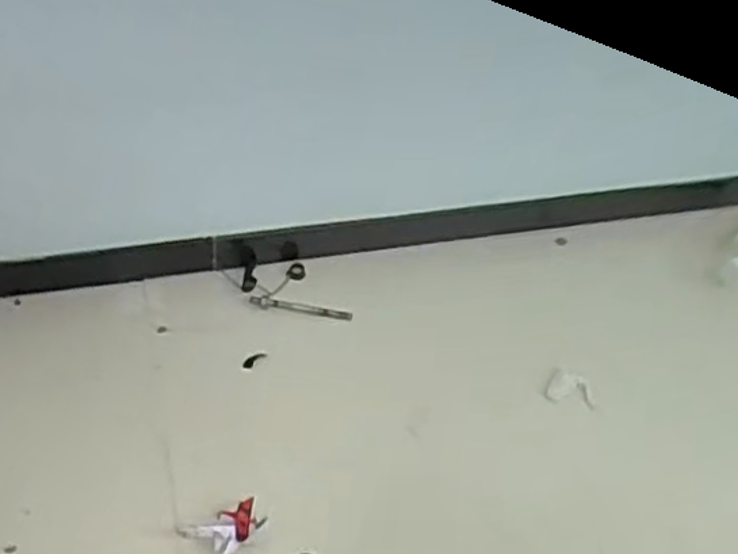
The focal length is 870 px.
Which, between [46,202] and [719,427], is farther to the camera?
[719,427]

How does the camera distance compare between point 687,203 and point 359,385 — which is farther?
point 687,203

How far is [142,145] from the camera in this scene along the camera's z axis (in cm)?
70.3

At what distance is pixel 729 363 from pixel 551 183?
0.296 m

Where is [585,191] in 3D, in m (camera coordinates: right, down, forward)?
(0.229, -0.091, 0.947)

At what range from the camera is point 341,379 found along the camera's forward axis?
0.868 meters

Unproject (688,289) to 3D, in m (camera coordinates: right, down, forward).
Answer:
(0.363, 0.014, 1.032)

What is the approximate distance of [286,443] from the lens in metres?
0.811

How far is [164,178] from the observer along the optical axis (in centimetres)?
78.1

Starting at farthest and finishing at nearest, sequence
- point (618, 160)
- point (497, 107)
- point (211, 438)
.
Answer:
1. point (618, 160)
2. point (211, 438)
3. point (497, 107)

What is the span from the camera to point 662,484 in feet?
2.920

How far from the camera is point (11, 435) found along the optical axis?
0.802 metres

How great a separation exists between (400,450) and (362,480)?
0.048m

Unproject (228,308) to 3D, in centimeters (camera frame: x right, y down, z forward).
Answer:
(-15.2, 3.4, 92.7)

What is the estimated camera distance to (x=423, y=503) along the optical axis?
792 millimetres

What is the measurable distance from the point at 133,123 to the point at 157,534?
0.358 metres

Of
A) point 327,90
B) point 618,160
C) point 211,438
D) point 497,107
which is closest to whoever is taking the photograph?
point 327,90

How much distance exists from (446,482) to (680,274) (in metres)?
0.418

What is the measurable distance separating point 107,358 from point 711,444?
64.0cm

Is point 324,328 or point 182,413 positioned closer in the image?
point 182,413

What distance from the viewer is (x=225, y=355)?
2.895 ft

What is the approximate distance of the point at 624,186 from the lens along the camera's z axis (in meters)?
0.953

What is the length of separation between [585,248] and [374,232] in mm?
251
